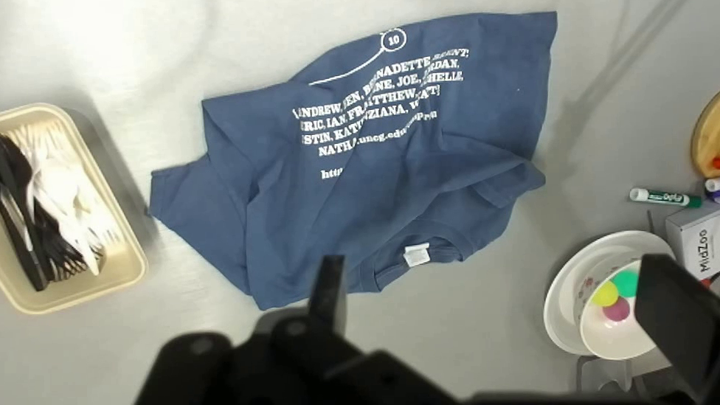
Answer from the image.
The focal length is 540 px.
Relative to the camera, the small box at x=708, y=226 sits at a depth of 32.1 inches.
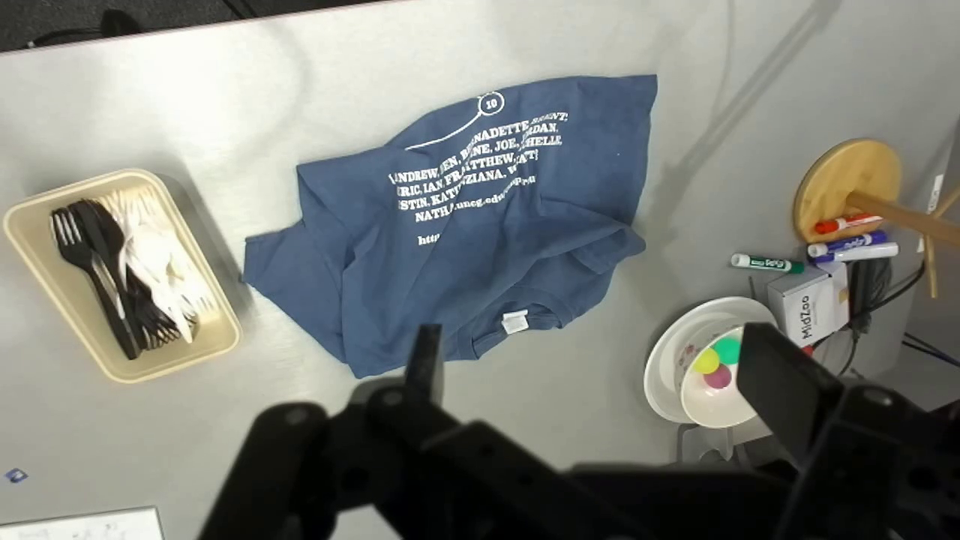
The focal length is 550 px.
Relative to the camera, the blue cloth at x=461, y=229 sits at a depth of 26.1 inches.
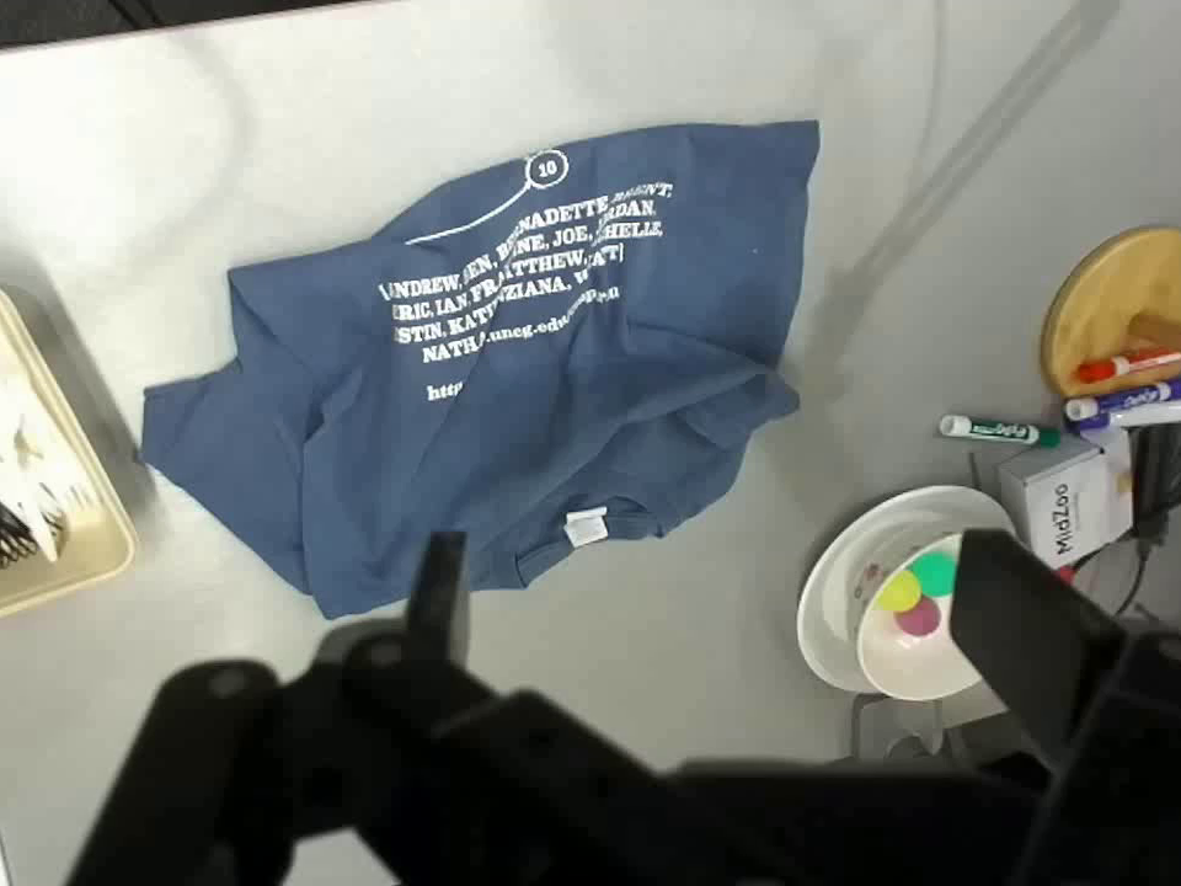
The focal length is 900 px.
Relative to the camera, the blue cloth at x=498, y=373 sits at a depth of 26.1 inches.
